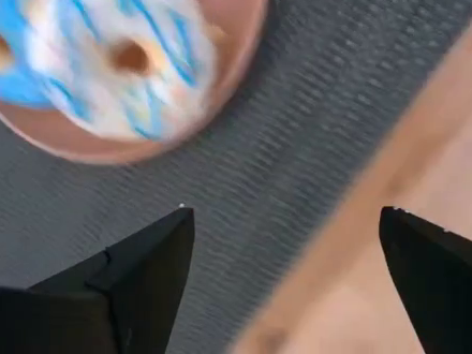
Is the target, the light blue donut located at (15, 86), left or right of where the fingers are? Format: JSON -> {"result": "left"}
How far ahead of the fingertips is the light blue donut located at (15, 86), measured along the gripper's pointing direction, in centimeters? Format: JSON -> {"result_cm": 9.7}
